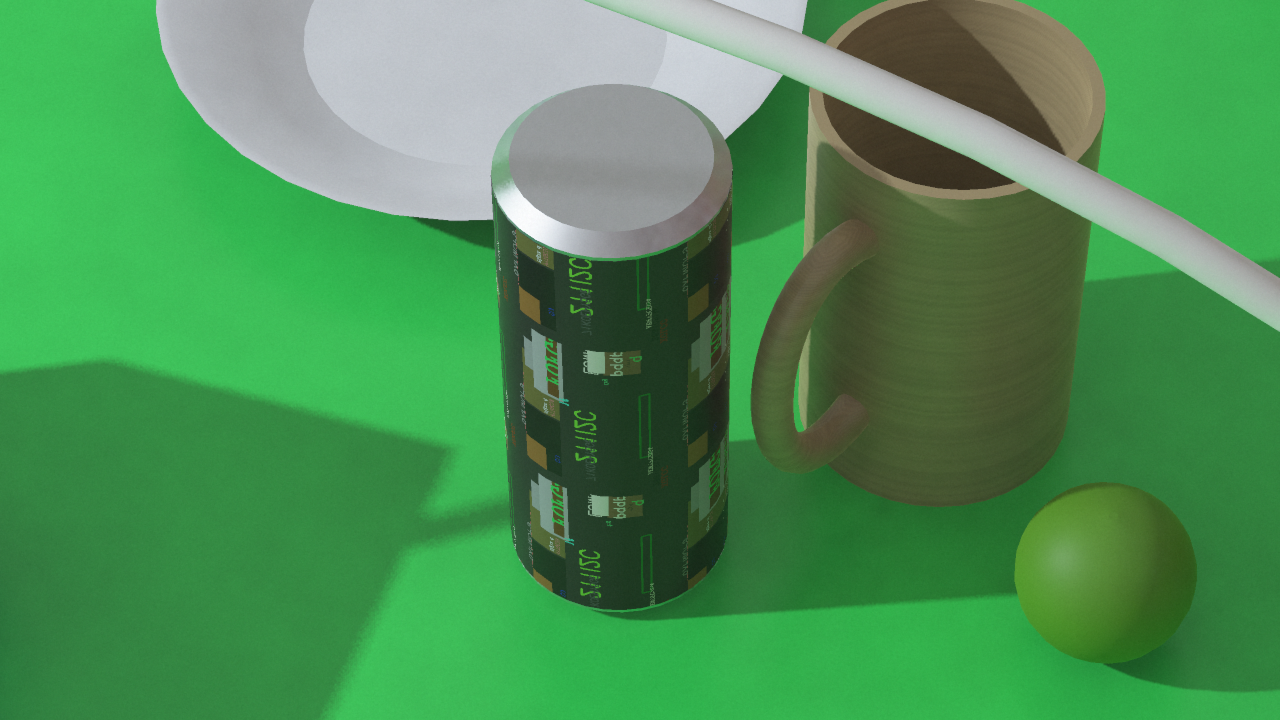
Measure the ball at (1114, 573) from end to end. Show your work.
Physical size ~ 4.2 cm
Endpoints: (1015, 567), (1196, 578)
Apparent size = sqrt((1196 - 1015)**2 + (578 - 567)**2) = 181 px
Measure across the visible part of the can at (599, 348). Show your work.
Physical size ~ 5.2 cm
Endpoints: (501, 348), (729, 348)
Apparent size = 729 - 501 = 228 px
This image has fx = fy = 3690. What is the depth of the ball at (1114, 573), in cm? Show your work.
Depth = focal length * physical size / apparent size = 3690 * 4.2 / 181 = 85.6 cm
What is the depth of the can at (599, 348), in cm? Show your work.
Depth = focal length * physical size / apparent size = 3690 * 5.2 / 228 = 84.2 cm
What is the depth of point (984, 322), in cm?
86.3
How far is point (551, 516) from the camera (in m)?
0.868
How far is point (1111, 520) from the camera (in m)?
0.856
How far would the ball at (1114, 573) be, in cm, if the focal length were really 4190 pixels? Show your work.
Depth = focal length * physical size / apparent size = 4190 * 4.2 / 181 = 97.2 cm
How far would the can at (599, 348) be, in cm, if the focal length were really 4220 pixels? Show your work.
Depth = focal length * physical size / apparent size = 4220 * 5.2 / 228 = 96.2 cm
